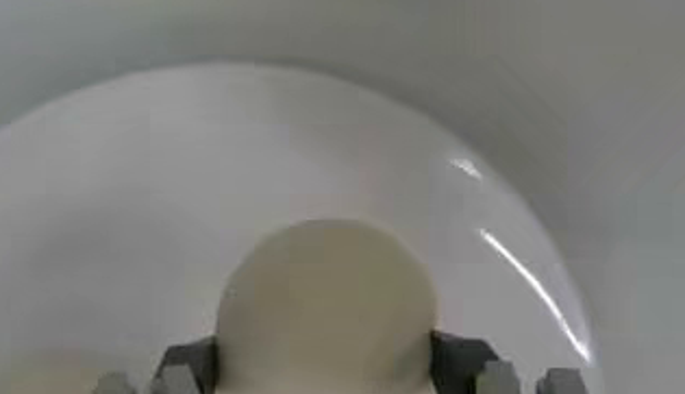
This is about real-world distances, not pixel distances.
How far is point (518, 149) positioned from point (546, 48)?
1.84 inches

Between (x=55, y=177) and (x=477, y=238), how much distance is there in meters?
0.164

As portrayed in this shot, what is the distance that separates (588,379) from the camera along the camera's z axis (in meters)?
0.306

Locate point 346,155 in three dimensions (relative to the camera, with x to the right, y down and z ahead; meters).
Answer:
(0.001, -0.016, 0.280)

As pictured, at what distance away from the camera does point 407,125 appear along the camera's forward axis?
0.280m

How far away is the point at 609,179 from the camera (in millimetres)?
332

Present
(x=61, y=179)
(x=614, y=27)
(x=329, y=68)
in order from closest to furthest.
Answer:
(x=61, y=179) < (x=329, y=68) < (x=614, y=27)

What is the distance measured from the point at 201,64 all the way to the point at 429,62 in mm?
97

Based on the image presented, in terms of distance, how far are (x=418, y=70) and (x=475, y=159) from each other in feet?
0.155

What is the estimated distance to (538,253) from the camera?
0.294 meters

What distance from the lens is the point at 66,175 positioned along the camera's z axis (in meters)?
0.253

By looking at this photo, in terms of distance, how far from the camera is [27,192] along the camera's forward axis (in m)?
0.249

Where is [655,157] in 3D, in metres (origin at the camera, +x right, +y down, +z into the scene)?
(0.144, -0.018, 0.339)

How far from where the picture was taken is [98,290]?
263mm

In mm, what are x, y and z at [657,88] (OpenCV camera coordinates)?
(145, -50, 339)

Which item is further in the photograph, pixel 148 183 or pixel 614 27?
pixel 614 27

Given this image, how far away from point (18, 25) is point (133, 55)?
0.143 ft

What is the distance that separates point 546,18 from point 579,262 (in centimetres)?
10.9

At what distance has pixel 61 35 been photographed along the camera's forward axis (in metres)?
0.264

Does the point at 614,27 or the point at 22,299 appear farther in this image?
the point at 614,27

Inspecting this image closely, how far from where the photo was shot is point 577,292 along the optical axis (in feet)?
1.074

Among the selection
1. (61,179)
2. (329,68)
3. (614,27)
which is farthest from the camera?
(614,27)

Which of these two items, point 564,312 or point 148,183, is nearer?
point 148,183
